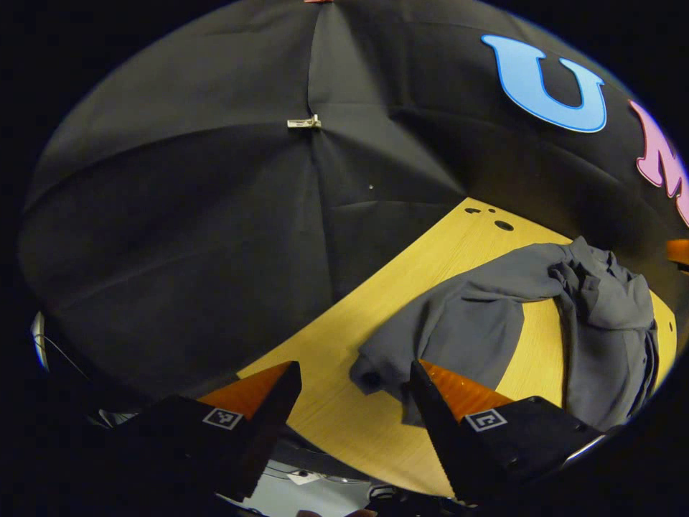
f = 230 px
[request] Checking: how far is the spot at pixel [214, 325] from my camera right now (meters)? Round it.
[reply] 0.58 m
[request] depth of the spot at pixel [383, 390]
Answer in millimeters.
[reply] 185 mm
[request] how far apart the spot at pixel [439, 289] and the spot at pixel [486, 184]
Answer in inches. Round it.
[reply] 20 in
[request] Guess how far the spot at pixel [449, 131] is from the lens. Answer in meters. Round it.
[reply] 0.50 m
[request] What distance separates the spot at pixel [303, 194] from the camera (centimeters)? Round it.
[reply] 62 cm
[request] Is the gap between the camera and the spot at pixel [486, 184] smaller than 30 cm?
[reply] No
